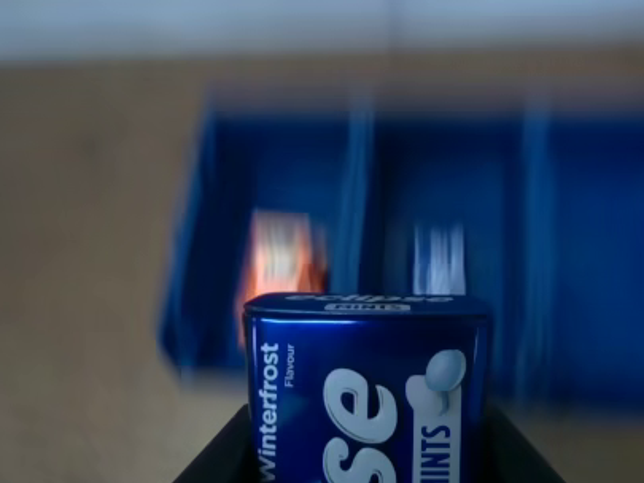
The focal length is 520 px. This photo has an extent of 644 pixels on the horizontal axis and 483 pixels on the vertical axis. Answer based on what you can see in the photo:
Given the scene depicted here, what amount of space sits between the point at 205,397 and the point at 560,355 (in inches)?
8.72

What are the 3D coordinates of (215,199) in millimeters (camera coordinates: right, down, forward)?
(-61, -25, 315)

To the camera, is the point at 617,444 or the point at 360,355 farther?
the point at 617,444

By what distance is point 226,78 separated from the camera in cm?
43.1

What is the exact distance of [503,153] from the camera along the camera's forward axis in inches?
12.66

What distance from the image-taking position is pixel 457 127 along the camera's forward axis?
0.311 metres

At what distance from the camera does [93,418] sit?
0.349 metres

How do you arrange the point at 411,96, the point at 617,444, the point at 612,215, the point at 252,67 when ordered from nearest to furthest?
the point at 617,444 < the point at 612,215 < the point at 411,96 < the point at 252,67

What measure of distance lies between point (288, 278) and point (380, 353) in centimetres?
23.3

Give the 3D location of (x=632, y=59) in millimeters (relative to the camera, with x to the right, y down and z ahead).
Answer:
(231, -136, 364)

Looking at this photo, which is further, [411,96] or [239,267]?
[411,96]

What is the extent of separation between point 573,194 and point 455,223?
82 mm

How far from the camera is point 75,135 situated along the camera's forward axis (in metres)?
0.439

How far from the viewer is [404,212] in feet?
1.143

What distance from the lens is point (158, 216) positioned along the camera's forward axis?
0.396m

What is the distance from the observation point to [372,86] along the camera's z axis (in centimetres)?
40.0

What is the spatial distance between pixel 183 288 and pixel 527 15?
0.314 meters

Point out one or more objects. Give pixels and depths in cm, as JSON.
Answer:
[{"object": "orange candy", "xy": [287, 253], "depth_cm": 30.6}, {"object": "dark blue mint tin", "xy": [364, 412], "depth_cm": 7.0}]
